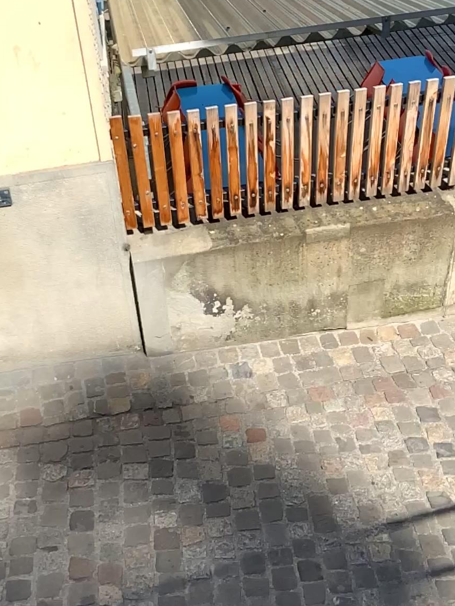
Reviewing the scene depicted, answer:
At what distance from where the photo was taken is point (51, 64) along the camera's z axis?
3.15 m

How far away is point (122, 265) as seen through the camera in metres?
3.72

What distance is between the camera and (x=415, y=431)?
3.74m

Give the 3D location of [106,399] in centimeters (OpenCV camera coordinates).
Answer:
(-55, 44, 386)

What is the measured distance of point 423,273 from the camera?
4.10 meters

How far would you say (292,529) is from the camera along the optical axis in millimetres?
3297

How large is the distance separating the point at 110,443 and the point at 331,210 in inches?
56.4

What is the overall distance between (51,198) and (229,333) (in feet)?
3.64

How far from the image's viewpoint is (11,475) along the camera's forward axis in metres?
3.52

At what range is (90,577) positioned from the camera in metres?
3.13

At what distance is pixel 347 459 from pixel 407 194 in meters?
1.24

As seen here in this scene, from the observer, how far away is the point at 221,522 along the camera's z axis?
3.33 metres

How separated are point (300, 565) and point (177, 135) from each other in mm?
1764

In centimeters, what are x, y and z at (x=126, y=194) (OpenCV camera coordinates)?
(-42, -45, 352)

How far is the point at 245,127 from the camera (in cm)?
350

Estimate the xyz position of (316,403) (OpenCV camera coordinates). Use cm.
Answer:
(41, 47, 388)
